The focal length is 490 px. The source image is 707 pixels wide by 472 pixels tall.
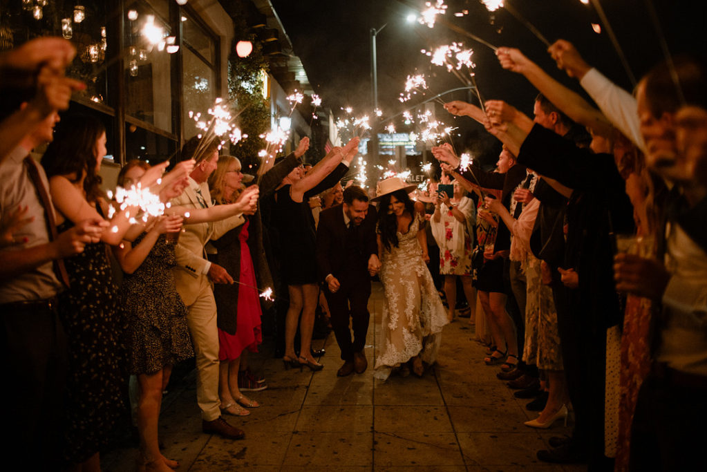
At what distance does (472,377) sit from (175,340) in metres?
3.70

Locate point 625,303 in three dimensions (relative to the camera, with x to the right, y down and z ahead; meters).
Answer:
(1.70, 0.42, 3.05)

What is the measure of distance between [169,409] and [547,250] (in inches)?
157

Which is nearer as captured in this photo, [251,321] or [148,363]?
[148,363]

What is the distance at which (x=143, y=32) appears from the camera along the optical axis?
7.19 metres

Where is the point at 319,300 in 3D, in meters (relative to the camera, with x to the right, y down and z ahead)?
(-0.59, 1.13, 8.58)

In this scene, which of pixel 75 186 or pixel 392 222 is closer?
pixel 75 186

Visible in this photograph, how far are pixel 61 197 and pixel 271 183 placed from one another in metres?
3.40

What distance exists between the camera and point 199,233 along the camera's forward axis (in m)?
4.30

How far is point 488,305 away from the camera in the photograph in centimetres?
645

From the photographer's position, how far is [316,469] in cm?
376

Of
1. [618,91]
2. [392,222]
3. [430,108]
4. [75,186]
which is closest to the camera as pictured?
[618,91]

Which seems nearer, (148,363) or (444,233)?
(148,363)

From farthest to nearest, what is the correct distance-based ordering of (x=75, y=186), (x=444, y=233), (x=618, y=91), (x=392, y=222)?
(x=444, y=233) → (x=392, y=222) → (x=75, y=186) → (x=618, y=91)

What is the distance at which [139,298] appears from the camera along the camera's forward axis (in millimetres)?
3626

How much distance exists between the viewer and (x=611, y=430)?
305 cm

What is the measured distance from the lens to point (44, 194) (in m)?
2.50

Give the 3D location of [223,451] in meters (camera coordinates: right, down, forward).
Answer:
(-1.08, 1.80, 4.08)

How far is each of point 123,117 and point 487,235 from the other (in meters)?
4.93

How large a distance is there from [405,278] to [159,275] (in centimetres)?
333

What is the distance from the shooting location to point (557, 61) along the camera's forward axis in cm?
247

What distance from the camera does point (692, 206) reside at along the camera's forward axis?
1.79 meters

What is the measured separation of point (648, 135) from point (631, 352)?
4.33ft
